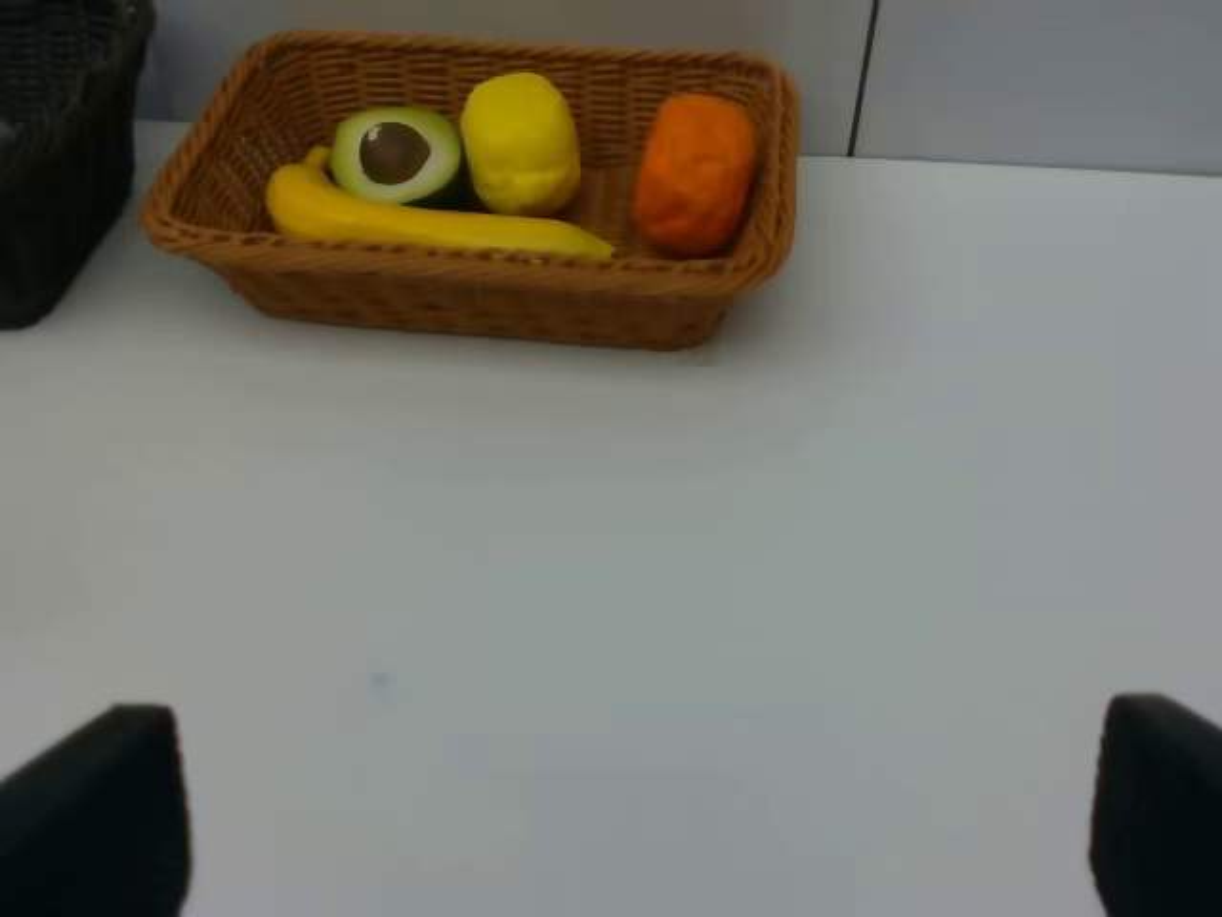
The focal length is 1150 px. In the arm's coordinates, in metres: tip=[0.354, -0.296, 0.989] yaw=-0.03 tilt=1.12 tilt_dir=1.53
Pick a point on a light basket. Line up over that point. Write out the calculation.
Light basket: pixel (459, 304)
Where the gripper would land: below the image
Gap right in the image ~ -0.071 m
Gap up in the image ~ 0.357 m
Image right, in the arm's axes = (cos(yaw), sin(yaw)) = (cos(-0.03), sin(-0.03)) = (1.000, -0.030)
Image up, in the arm's axes = (-sin(yaw), cos(yaw)) = (0.030, 1.000)
Move = gap right * image right + gap up * image up = -0.071 * (1.000, -0.030) + 0.357 * (0.030, 1.000) = (-0.060, 0.359) m
New position = tip + move = (0.354, -0.296) + (-0.060, 0.359) = (0.294, 0.063) m
Distance to move = sqrt((-0.060)**2 + 0.359**2) = 0.364 m
Lined up before the move (within 0.02 m)? 0.364 >= 0.02, so no
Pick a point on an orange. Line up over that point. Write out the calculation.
Orange: pixel (695, 172)
Where the gripper would land: below the image
Gap right in the image ~ 0.039 m
Gap up in the image ~ 0.399 m
Image right, in the arm's axes = (cos(yaw), sin(yaw)) = (cos(-0.03), sin(-0.03)) = (1.000, -0.030)
Image up, in the arm's axes = (-sin(yaw), cos(yaw)) = (0.030, 1.000)
Move = gap right * image right + gap up * image up = 0.039 * (1.000, -0.030) + 0.399 * (0.030, 1.000) = (0.051, 0.398) m
New position = tip + move = (0.354, -0.296) + (0.051, 0.398) = (0.405, 0.102) m
Distance to move = sqrt(0.051**2 + 0.398**2) = 0.401 m
Lined up before the move (within 0.02 m)? 0.401 >= 0.02, so no
